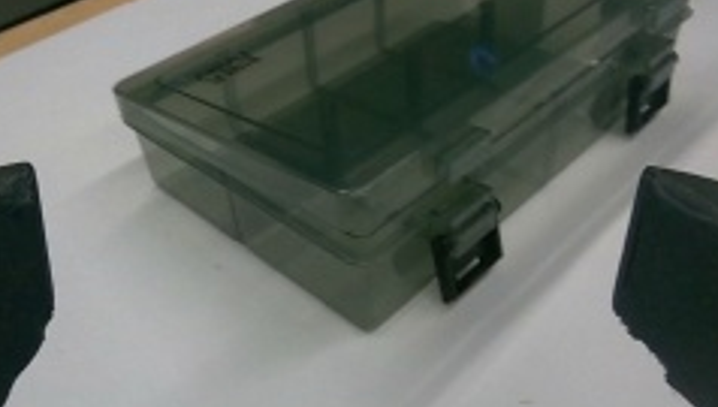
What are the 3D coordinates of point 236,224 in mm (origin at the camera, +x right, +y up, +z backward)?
(-44, -8, -230)

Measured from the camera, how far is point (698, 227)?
8.2 centimetres

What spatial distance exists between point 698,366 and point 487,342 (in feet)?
0.387

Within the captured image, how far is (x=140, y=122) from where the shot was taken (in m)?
0.238

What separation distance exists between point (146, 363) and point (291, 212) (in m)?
0.067

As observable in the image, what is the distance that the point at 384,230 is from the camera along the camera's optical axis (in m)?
0.181

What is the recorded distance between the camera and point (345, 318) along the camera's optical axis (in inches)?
8.18

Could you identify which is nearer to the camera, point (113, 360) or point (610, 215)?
point (113, 360)

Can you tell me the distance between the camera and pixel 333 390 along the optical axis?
18.7cm

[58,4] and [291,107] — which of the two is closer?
[291,107]

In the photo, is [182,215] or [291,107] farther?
[291,107]

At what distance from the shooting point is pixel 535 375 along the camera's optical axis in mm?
189

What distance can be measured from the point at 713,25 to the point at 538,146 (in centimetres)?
17.3

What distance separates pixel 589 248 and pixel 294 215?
10.3 centimetres

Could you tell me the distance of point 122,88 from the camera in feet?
0.795

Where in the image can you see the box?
(405, 88)

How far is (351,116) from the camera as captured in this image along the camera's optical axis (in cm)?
25.7

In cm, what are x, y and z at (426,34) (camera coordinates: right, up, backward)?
(3.6, 9.2, -36.6)
